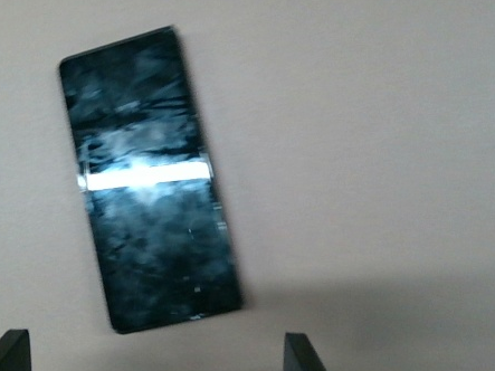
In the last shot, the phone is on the left.
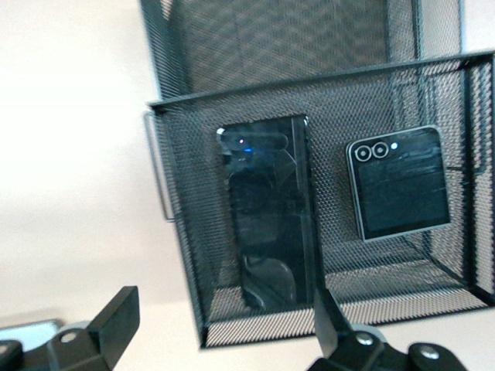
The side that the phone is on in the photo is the right.
